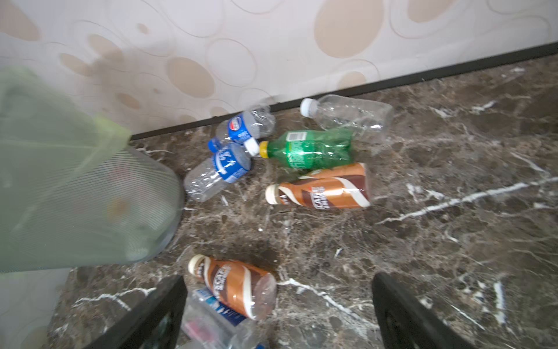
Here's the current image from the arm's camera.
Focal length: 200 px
estimated width of the brown-label bottle seen at <336, 188> ... 0.053 m
the green bottle seen at <311, 149> long side ... 0.154 m
real length of the brown-label bottle seen at <336, 188> ... 0.163 m
nearest to cam (the brown-label bottle seen at <336, 188>|the green bottle seen at <311, 149>) ... the brown-label bottle
farthest of the blue-capped bottle seen at <248, 126> and the brown-labelled bottle seen at <243, 286> ... the blue-capped bottle
